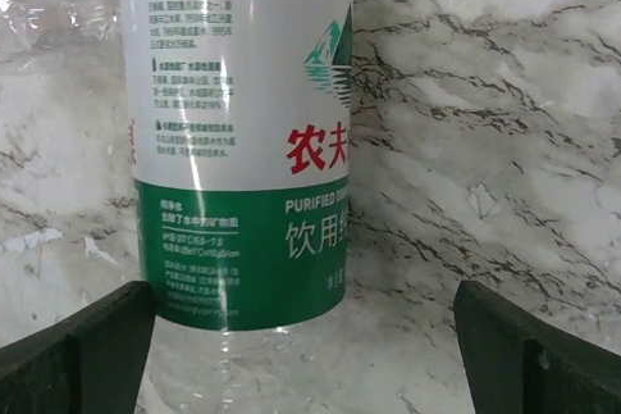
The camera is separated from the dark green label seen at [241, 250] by 14.0 centimetres.
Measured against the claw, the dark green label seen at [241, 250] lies left.
